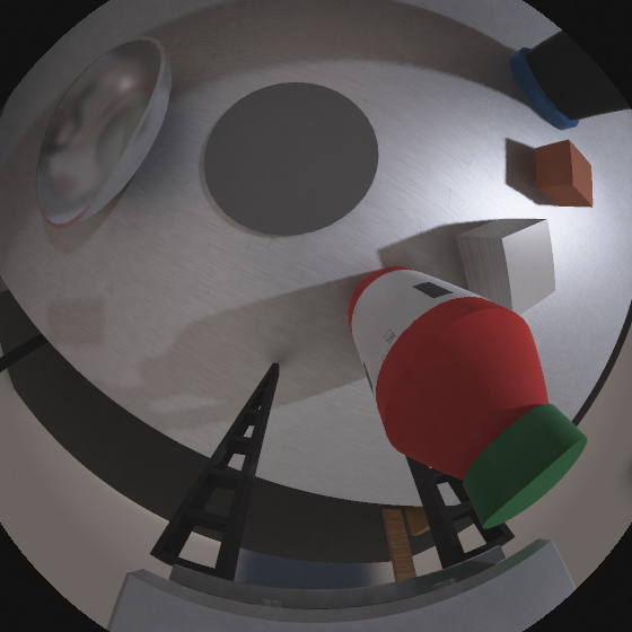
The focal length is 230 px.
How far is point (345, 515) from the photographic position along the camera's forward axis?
5.759 ft

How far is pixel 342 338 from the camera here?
5.67 inches

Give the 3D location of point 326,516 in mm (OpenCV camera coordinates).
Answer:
(108, 2015, 1759)

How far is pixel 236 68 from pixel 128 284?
0.170 meters

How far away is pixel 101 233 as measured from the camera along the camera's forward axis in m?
0.119

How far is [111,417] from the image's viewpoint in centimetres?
139.2

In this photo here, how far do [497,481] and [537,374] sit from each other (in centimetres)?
2.8

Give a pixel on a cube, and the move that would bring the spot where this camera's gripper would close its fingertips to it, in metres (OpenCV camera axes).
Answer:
(509, 262), offset (0.086, -0.061, -0.063)

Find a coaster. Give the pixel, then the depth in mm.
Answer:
[290,158], 107 mm

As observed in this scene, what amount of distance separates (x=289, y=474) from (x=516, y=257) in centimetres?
24.5

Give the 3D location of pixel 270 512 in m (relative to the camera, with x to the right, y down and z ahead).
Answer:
(-0.460, 1.981, 1.749)

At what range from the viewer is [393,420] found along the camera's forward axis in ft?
0.186

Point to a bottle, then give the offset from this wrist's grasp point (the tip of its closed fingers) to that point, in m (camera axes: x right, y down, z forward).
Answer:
[462, 389], offset (0.024, -0.018, -0.105)

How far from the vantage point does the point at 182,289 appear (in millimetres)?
134

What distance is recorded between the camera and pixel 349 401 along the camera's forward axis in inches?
6.29

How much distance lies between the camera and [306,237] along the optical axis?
0.410 ft
